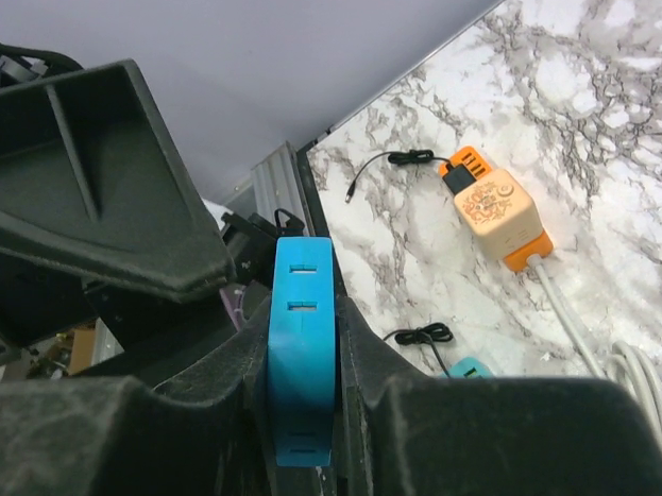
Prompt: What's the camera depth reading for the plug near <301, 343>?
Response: The depth is 9.5 cm.

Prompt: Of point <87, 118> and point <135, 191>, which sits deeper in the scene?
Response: Point <87, 118> is the more distant one.

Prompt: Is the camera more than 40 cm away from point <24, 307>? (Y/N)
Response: N.

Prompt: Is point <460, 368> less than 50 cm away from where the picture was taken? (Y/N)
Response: Y.

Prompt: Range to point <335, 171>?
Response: About 67.4 cm from the camera.

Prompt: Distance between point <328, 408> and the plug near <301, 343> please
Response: Just about 1.6 cm.

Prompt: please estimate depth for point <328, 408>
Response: Estimated at 9.5 cm.

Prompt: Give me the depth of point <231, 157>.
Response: Roughly 79.0 cm.

